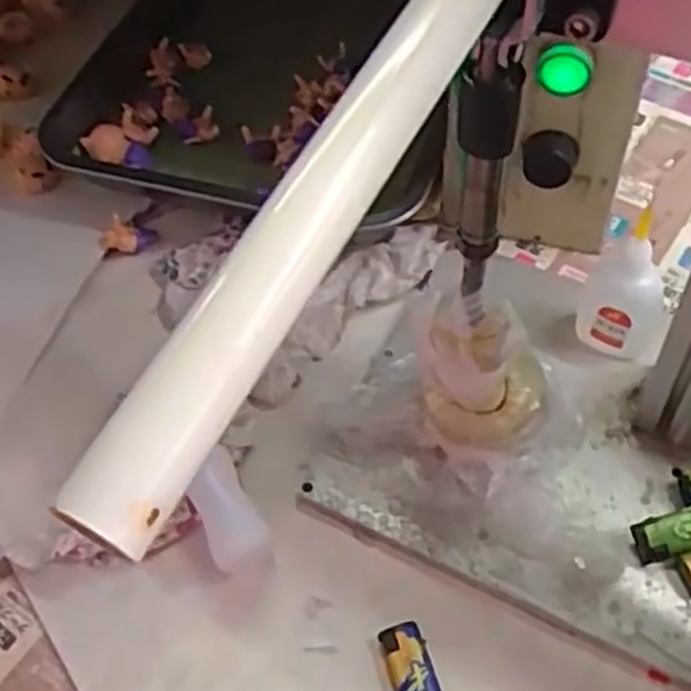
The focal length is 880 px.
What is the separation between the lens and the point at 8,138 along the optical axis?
66.2 cm

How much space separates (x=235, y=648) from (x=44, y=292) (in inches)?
10.36

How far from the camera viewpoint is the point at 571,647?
424mm

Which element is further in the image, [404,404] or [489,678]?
[404,404]

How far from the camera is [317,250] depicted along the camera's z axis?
0.194m

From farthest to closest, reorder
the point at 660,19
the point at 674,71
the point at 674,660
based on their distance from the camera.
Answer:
the point at 674,71
the point at 674,660
the point at 660,19

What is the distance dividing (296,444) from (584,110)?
24.7 centimetres

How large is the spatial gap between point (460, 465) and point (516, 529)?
4.3 centimetres

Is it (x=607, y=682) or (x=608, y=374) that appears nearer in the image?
(x=607, y=682)

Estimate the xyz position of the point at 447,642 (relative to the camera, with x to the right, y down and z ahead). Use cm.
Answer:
(4.9, 14.3, 42.9)

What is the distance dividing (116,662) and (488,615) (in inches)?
7.16

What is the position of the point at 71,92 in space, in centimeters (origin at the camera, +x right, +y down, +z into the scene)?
(-20.5, -19.0, 66.3)

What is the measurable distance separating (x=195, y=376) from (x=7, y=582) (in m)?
0.343

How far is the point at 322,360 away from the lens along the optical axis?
0.535 meters

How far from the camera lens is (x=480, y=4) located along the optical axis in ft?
0.757

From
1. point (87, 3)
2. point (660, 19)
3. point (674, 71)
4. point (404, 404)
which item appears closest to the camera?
point (660, 19)

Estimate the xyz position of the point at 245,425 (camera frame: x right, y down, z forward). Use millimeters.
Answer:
(-57, 45, 504)

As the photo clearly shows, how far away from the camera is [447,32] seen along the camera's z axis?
22.2cm

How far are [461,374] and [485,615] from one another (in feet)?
0.400

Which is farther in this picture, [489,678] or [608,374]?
[608,374]

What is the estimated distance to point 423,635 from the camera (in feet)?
1.415

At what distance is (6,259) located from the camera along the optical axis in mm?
588

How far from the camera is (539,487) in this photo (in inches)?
18.00
